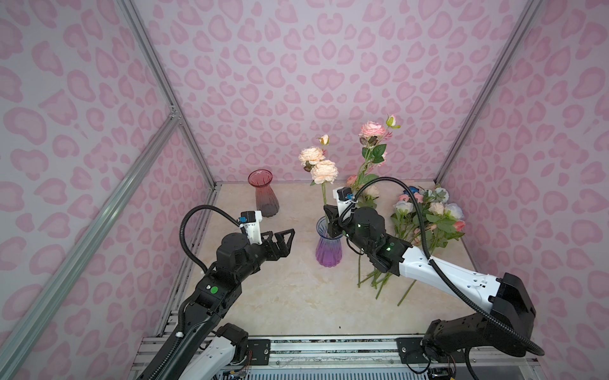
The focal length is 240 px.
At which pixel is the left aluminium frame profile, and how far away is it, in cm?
(170, 122), 89.3 cm
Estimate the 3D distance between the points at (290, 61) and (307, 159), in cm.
42.6
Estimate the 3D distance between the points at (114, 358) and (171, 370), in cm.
43.1
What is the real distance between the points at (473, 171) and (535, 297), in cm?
51.0
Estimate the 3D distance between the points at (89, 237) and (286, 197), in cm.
74.3
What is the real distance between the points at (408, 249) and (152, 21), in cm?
101.2
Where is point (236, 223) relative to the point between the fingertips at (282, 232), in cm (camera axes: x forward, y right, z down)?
-11.1, -10.4, -3.7
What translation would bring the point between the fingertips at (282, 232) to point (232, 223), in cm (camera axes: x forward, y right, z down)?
-11.7, -11.1, -3.7
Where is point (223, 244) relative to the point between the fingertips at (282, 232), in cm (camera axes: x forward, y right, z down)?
-20.0, -10.3, 0.2
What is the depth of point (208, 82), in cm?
88.7
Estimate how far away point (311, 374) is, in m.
0.713
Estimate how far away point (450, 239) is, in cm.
95.2
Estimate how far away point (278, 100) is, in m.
0.951
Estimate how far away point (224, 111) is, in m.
0.972
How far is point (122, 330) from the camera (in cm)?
70.5
